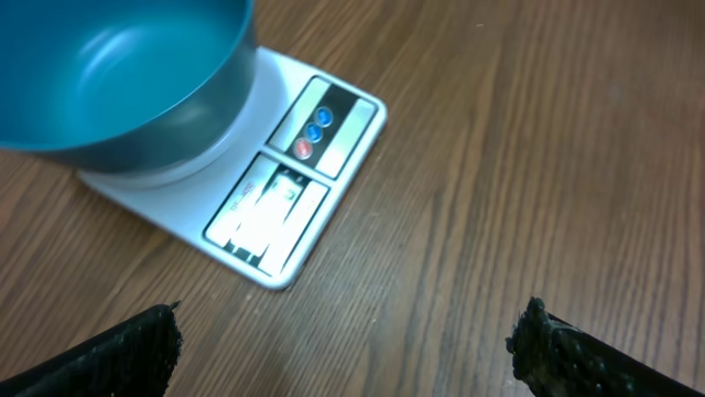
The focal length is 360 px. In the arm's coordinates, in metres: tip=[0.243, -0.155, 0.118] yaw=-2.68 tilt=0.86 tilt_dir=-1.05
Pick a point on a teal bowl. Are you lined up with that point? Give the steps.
Teal bowl: pixel (128, 71)
Going straight down, the gripper lands at: (364, 340)
Offset right in the image ~ -0.168 m
Offset up in the image ~ 0.175 m
Image right, in the arm's axes = (cos(yaw), sin(yaw)) = (cos(-2.68), sin(-2.68)) = (-0.895, -0.445)
Image up, in the arm's axes = (-sin(yaw), cos(yaw)) = (0.445, -0.895)
Move = offset right * image right + offset up * image up = -0.168 * (-0.895, -0.445) + 0.175 * (0.445, -0.895) = (0.228, -0.082) m
Goal = tip + move = (0.243, -0.155) + (0.228, -0.082) = (0.471, -0.237) m
Length of the move = sqrt(0.228**2 + (-0.082)**2) = 0.242 m
Lined up (within 0.02 m)? 0.242 >= 0.02, so no
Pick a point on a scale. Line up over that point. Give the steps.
Scale: pixel (246, 200)
Going straight down, the gripper lands at: (364, 340)
Offset right in the image ~ -0.075 m
Offset up in the image ~ 0.082 m
Image right, in the arm's axes = (cos(yaw), sin(yaw)) = (cos(-2.68), sin(-2.68)) = (-0.895, -0.445)
Image up, in the arm's axes = (-sin(yaw), cos(yaw)) = (0.445, -0.895)
Move = offset right * image right + offset up * image up = -0.075 * (-0.895, -0.445) + 0.082 * (0.445, -0.895) = (0.104, -0.040) m
Goal = tip + move = (0.243, -0.155) + (0.104, -0.040) = (0.347, -0.195) m
Length of the move = sqrt(0.104**2 + (-0.040)**2) = 0.111 m
Lined up already (within 0.02 m)? 0.111 >= 0.02, so no
